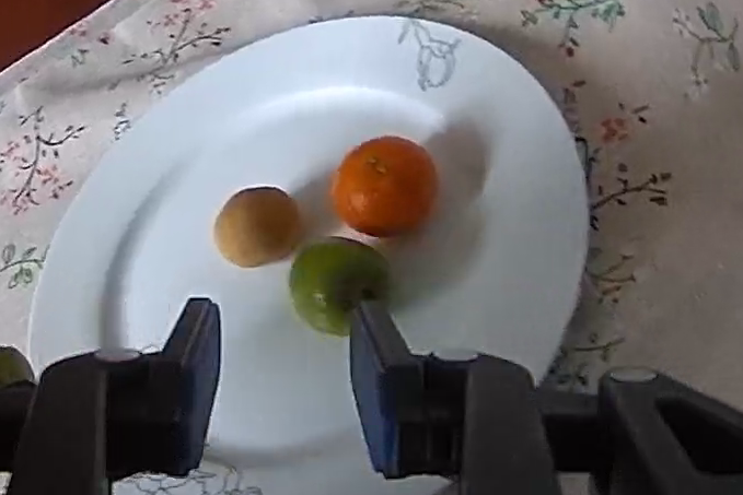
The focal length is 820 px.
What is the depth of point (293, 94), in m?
0.323
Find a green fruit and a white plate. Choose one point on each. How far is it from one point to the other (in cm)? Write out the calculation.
Green fruit: pixel (336, 273), depth ≈ 23.3 cm
White plate: pixel (488, 273), depth ≈ 23.7 cm
Gap across the image ≈ 4.6 cm
Depth gap = 23.7 - 23.3 = 0.4 cm
Total distance = sqrt(gap across the image^2 + depth gap^2) = sqrt(4.6^2 + 0.4^2) = 4.6 cm
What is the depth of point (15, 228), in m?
0.363
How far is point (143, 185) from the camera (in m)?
0.330
